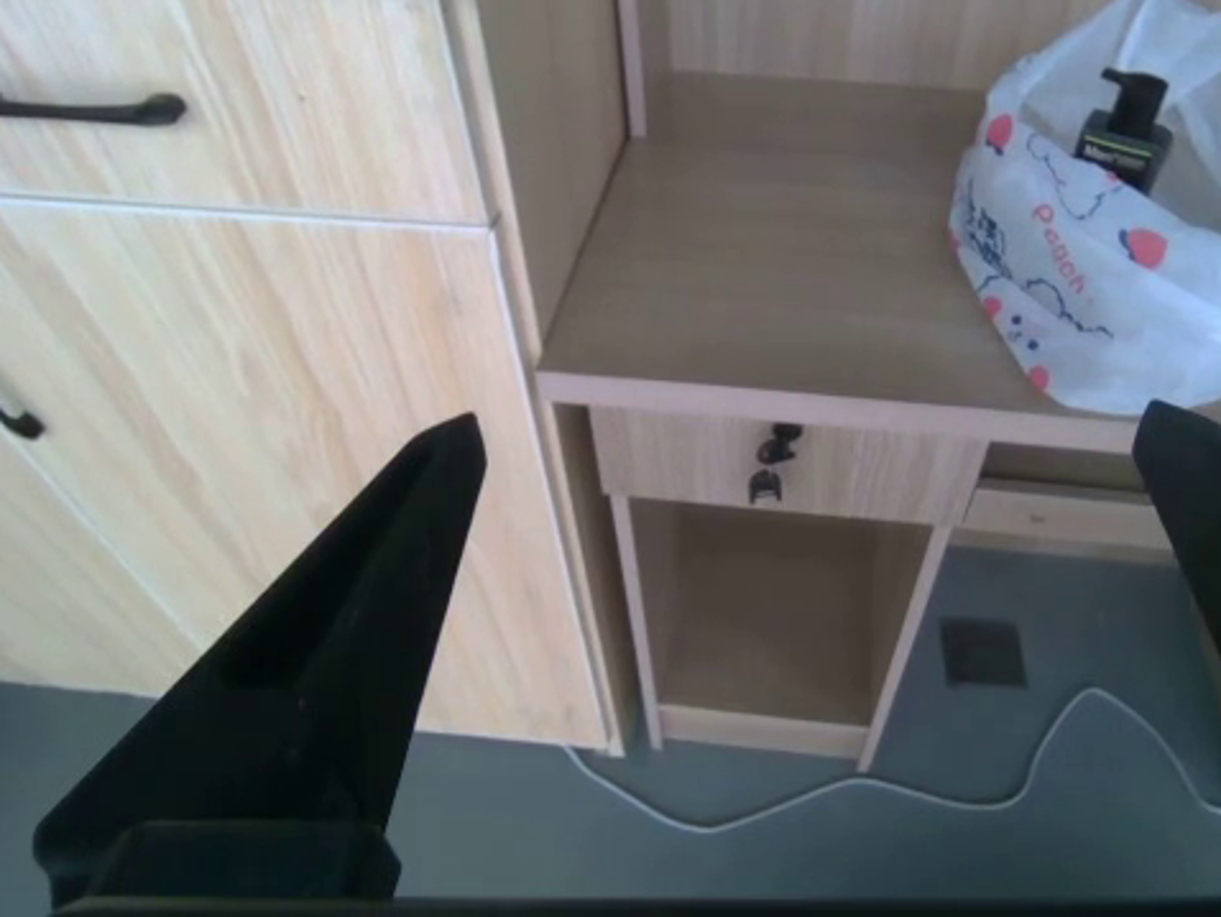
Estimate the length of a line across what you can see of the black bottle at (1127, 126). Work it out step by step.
Actual size: about 5.7 cm
Opposite edges: (1092, 114), (1172, 142)
Size in pixels = sqrt((1172 - 1092)^2 + (142 - 114)^2) = 85 px
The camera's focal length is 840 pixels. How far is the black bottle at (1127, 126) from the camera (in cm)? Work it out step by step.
Distance = focal length * actual size / size in pixels = 840 * 5.7 / 85 = 56.3 cm
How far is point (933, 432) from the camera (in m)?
0.542
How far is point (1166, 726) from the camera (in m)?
1.043
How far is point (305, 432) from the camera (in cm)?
60.0
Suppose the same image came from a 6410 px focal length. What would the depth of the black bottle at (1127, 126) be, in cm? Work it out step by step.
Distance = focal length * actual size / size in pixels = 6410 * 5.7 / 85 = 429.8 cm
